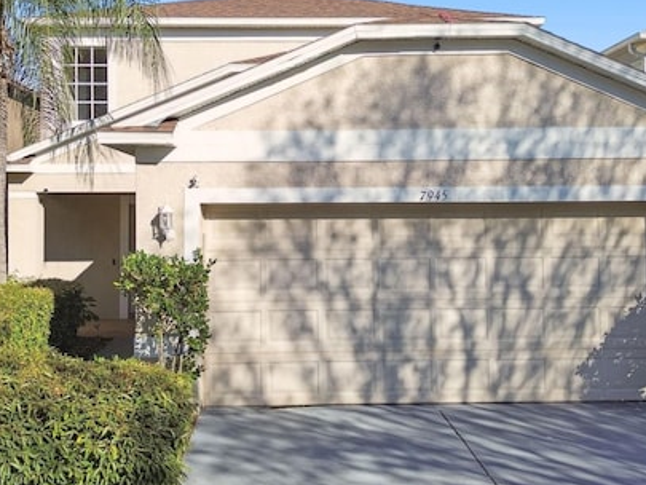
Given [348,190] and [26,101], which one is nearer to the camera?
[348,190]

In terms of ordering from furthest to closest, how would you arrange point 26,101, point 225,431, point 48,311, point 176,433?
point 26,101
point 48,311
point 225,431
point 176,433

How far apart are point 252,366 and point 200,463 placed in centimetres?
195

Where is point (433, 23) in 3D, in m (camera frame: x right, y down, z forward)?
(1.25, -2.51, 7.85)

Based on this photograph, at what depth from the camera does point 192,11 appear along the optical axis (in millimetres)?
14473

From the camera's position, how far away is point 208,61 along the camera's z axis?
1403cm

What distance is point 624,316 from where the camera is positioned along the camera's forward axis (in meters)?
8.05

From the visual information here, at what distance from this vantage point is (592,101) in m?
7.79

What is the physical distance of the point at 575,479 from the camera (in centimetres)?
576

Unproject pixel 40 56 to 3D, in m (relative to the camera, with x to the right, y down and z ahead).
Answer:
(-3.45, -2.27, 8.29)

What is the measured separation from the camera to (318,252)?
7.98m

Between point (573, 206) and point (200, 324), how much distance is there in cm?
439

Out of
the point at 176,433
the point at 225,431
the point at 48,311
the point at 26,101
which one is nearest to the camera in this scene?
the point at 176,433

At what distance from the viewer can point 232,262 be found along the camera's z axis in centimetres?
798

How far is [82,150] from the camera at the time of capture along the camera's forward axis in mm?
12220

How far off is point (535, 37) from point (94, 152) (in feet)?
26.2

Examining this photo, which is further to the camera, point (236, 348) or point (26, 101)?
point (26, 101)

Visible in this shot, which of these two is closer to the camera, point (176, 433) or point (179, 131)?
point (176, 433)

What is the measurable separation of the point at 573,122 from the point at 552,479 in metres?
3.94

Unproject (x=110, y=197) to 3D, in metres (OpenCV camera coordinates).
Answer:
(-4.52, -0.97, 14.65)

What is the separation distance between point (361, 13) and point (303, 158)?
807cm

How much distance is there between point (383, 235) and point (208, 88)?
8.45ft

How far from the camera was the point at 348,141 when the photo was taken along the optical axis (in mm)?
7701
